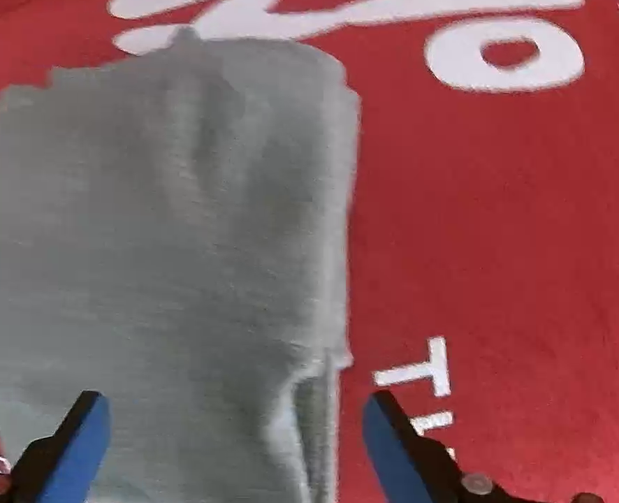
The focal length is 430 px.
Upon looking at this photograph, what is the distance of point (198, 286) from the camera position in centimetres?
18.2

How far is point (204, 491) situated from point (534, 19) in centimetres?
35.8

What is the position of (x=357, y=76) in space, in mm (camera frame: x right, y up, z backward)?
(32, 106, -247)

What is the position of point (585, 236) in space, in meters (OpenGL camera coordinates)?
(0.165, 0.012, -0.216)

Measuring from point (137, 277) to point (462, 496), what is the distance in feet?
0.537

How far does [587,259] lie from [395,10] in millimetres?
195

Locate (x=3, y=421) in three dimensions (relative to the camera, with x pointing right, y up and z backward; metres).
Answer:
(-0.173, -0.097, -0.186)

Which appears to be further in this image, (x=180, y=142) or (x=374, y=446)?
(x=180, y=142)

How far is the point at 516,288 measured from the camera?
0.217 metres

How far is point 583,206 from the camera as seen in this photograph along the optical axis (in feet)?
0.718

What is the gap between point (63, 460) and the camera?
75 mm

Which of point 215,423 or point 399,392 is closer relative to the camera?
point 215,423

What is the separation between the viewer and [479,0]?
0.249 meters

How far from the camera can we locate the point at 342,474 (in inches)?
8.56

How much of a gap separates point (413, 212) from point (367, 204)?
26mm

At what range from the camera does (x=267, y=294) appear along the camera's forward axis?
17.5 cm

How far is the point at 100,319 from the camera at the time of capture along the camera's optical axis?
18.7cm

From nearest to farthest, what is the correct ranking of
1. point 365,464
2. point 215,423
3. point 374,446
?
point 374,446 → point 215,423 → point 365,464

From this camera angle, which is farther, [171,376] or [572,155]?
[572,155]

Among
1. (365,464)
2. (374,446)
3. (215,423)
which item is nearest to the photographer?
(374,446)

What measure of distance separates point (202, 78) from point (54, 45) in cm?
20.6

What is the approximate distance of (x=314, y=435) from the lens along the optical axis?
0.182m
